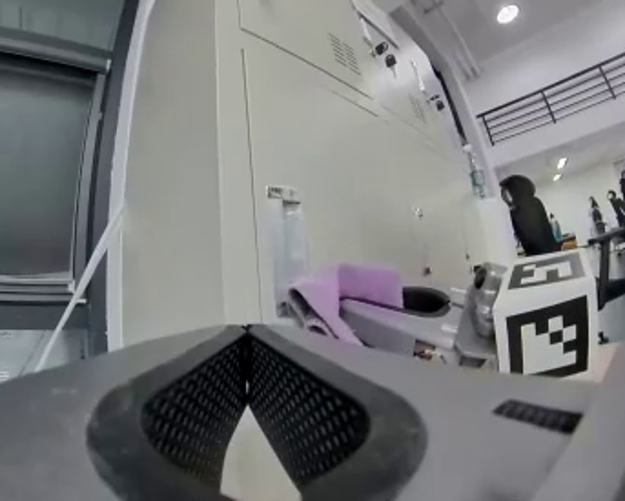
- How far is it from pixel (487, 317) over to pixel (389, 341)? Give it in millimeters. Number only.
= 73
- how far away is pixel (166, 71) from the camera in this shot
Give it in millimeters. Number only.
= 301
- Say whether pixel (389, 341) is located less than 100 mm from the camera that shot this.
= No.
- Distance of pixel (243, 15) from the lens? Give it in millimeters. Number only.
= 227
